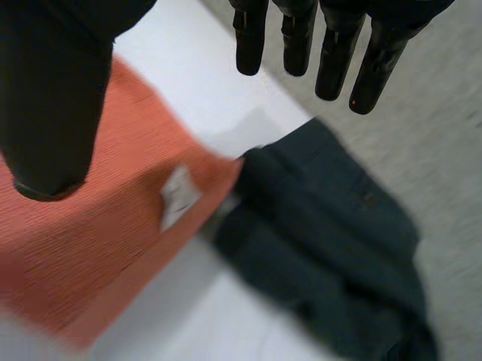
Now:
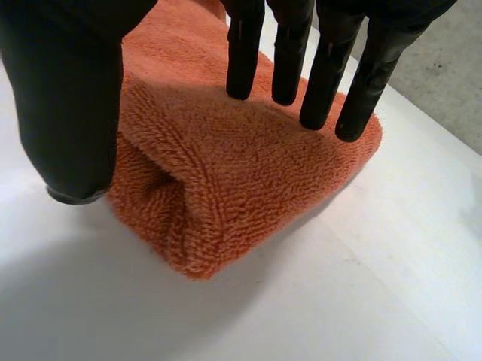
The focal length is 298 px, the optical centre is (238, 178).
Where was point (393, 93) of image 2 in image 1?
[218, 32]
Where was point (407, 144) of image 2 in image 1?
[185, 73]
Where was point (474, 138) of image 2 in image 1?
[288, 83]
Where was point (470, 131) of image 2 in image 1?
[286, 77]
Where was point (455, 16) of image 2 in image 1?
out of view
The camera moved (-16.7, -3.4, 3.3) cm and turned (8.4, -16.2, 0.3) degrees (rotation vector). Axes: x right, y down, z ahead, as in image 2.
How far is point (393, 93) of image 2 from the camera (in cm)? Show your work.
Match in image 1: (218, 32)
Lens distortion: small
Corrected for the turn = (218, 32) rotated by (-8.4, 16.2, -0.3) degrees = (301, 81)
Disparity in x = 301 - 393 = -92 px
Pixels from centre = 301 - 238 = 63 px
Depth = (focal length · move right - pixels from centre · move ahead) / disparity = (298 · (-16.7) - 63 · 3.3) / (-92) = (-4976.6 - 207.9) / (-92) = -5184.5 / (-92) = 56.4 cm
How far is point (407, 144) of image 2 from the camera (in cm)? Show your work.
Match in image 1: (185, 73)
Lens distortion: small
Corrected for the turn = (185, 73) rotated by (-8.4, 16.2, -0.3) degrees = (270, 121)
Disparity in x = 270 - 407 = -137 px
Pixels from centre = 270 - 238 = 32 px
Depth = (focal length · move right - pixels from centre · move ahead) / disparity = (298 · (-16.7) - 32 · 3.3) / (-137) = (-4976.6 - 105.6) / (-137) = -5082.2 / (-137) = 37.1 cm
